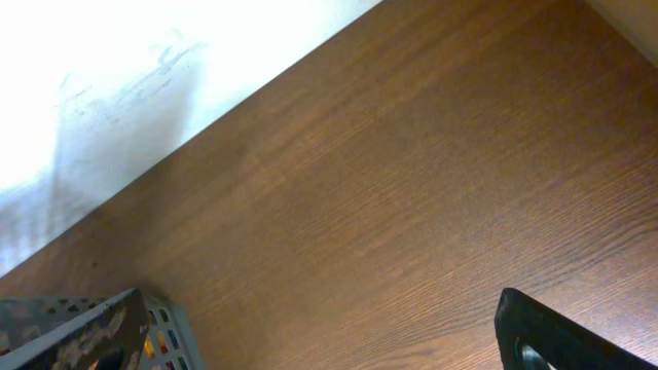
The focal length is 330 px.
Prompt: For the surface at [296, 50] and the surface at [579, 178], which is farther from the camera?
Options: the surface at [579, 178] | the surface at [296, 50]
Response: the surface at [296, 50]

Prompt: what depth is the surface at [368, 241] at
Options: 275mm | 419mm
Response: 419mm

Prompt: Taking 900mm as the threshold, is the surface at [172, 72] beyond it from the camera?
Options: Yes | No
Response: No

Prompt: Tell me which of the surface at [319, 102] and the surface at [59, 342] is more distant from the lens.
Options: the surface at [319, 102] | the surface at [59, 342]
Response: the surface at [319, 102]

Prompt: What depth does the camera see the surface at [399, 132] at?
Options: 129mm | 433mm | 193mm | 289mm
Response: 433mm

